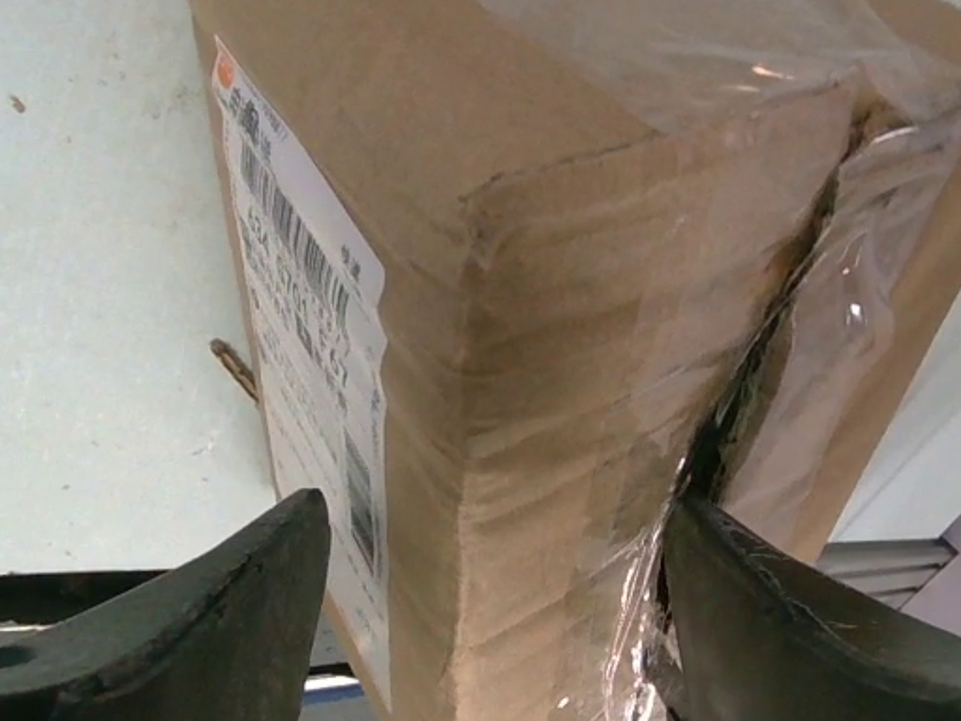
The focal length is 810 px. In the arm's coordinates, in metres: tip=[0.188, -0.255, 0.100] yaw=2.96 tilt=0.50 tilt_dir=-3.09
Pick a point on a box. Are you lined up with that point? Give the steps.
Box: pixel (537, 207)
Where the gripper would land: (493, 507)
Offset right in the picture ~ -0.006 m (measured in the arm's xy plane; from this camera angle, the point appears right of the landing spot)
Offset up in the picture ~ 0.076 m
Picture right, in the arm's axes = (cos(yaw), sin(yaw)) = (cos(2.96), sin(2.96)) = (-0.984, 0.181)
Picture up, in the arm's axes = (-sin(yaw), cos(yaw)) = (-0.181, -0.984)
Move = offset right * picture right + offset up * picture up = -0.006 * (-0.984, 0.181) + 0.076 * (-0.181, -0.984) = (-0.008, -0.076) m
New position = tip + move = (0.188, -0.255) + (-0.008, -0.076) = (0.180, -0.331) m
Distance to move = sqrt((-0.008)**2 + (-0.076)**2) = 0.076 m
Lined up (within 0.02 m)? 0.076 >= 0.02, so no
